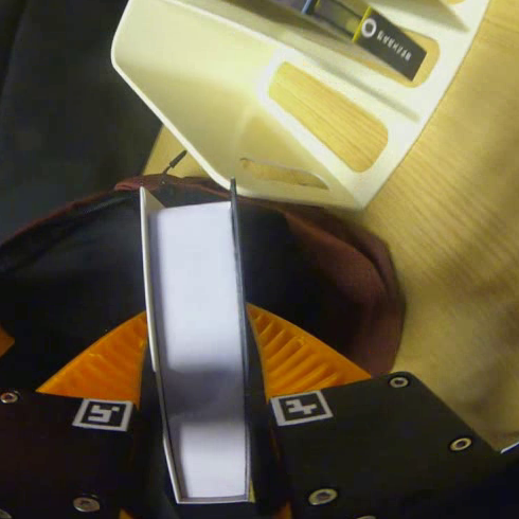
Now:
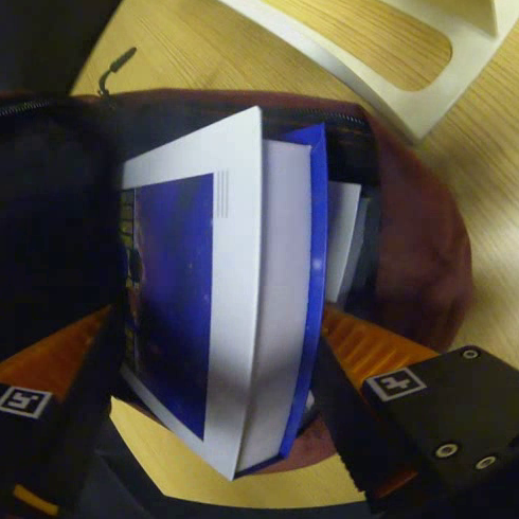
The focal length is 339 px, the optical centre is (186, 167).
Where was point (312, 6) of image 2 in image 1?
[301, 105]
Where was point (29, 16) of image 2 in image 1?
[105, 107]
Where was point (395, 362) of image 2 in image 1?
on the gripper
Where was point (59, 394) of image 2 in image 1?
on the gripper
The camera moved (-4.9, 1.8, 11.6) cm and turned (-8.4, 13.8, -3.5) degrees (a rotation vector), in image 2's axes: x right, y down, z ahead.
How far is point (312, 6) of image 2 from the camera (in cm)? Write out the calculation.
Match in image 1: (301, 105)
Lens distortion: too large to triangulate
Estimated depth: about 20.6 cm
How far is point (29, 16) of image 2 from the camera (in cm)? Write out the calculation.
Match in image 1: (105, 107)
Lens distortion: too large to triangulate
Estimated depth: about 36.0 cm
